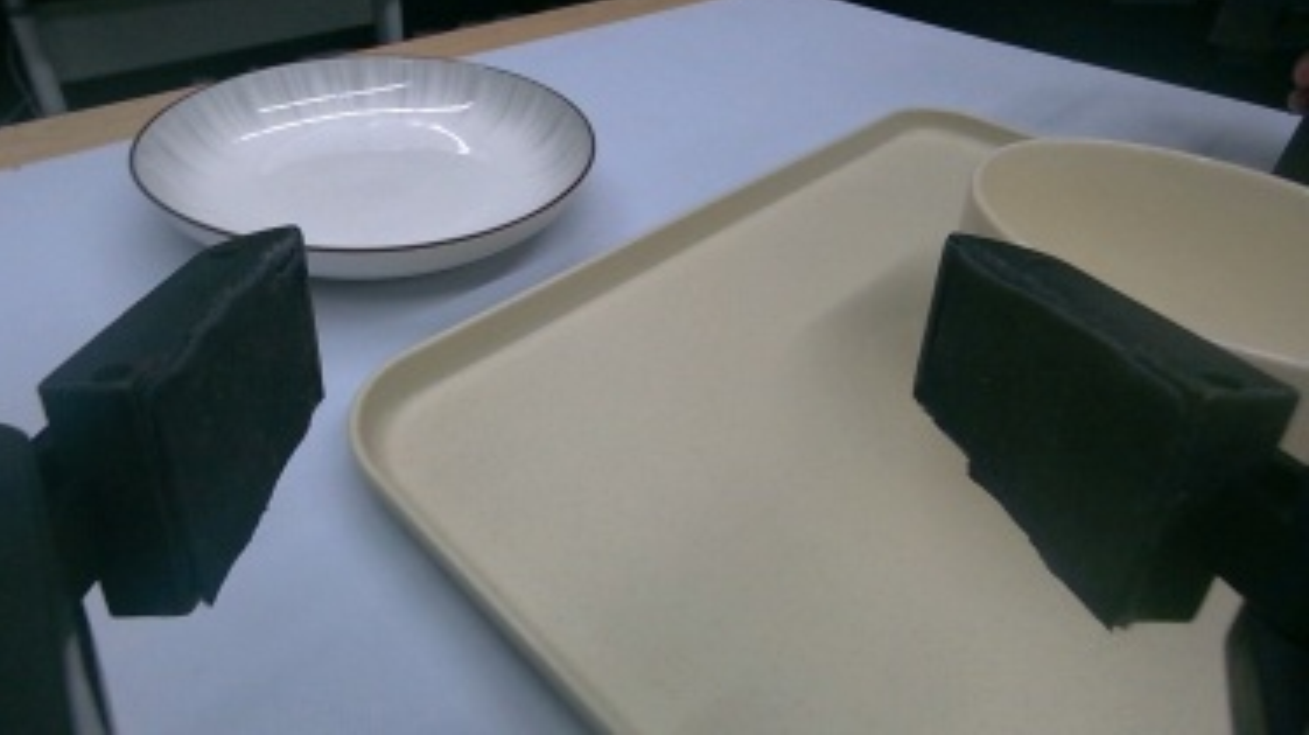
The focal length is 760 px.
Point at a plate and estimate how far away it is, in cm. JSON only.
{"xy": [369, 159], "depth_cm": 34.7}
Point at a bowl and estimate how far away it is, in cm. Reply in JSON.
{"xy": [1156, 229], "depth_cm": 25.3}
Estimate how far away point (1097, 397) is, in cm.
7.4
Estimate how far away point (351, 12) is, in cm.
174.8
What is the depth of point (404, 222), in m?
0.305
